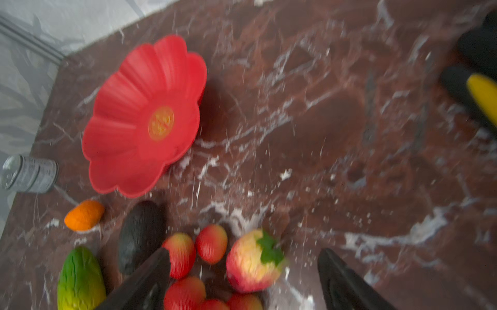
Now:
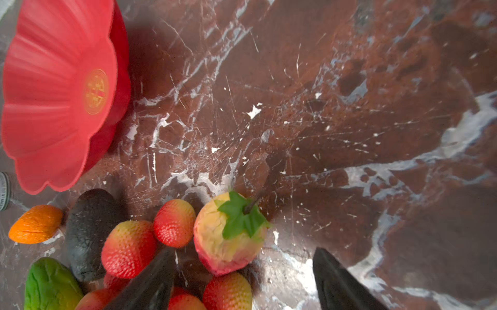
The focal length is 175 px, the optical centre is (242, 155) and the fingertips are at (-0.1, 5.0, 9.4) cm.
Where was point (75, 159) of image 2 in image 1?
[134, 171]
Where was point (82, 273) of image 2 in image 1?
[126, 267]
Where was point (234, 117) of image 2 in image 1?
[270, 174]
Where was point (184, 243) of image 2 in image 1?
[217, 261]
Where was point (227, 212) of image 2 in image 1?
[262, 244]
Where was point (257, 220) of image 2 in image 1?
[280, 256]
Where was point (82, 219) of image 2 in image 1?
[139, 223]
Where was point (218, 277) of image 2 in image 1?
[241, 294]
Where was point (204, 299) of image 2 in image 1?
[228, 309]
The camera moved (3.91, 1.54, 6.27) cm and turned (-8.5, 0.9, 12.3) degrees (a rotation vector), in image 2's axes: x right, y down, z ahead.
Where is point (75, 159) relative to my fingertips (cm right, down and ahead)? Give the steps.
Match in image 1: (134, 171)
Lens distortion: small
Without the rotation = (134, 171) rotated by (8.5, -0.9, -12.3) degrees = (135, 168)
Parallax in x = 135 - 75 = 60 px
Pixels from centre = 135 - 242 = -107 px
Depth = (focal length × move right - pixels from centre × move ahead) / parallax = (175 × 3.91 - (-107) × 6.27) / 60 = (684.25 - (-670.89)) / 60 = 1355.14 / 60 = 22.6 cm
Right of the camera = (x - centre x) × depth / focal length = (75 - 242) × 22.6 / 175 = -21.6 cm
Down from the camera = (y - centre y) × depth / focal length = (159 - 155) × 22.6 / 175 = 0.5 cm
Offset = (right, down, depth) - fingertips = (-21.6, 0.5, 22.6) - (-0.1, 5.0, 9.4) = (-21.5, -4.5, 13.2) cm
Would the fingertips close on that exact spot? no
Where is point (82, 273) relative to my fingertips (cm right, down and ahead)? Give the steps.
Match in image 1: (126, 267)
Lens distortion: small
Without the rotation = (126, 267) rotated by (8.5, -0.9, -12.3) degrees = (154, 254)
Parallax in x = 154 - 82 = 72 px
Pixels from centre = 154 - 242 = -88 px
Depth = (focal length × move right - pixels from centre × move ahead) / parallax = (175 × 3.91 - (-88) × 6.27) / 72 = (684.25 - (-551.76)) / 72 = 1236.01 / 72 = 17.2 cm
Right of the camera ≈ -15.7 cm
Down from the camera ≈ 10.9 cm
Offset = (right, down, depth) - fingertips = (-15.7, 10.9, 17.2) - (-0.1, 5.0, 9.4) = (-15.6, 5.9, 7.8) cm
Would the fingertips close on that exact spot? no
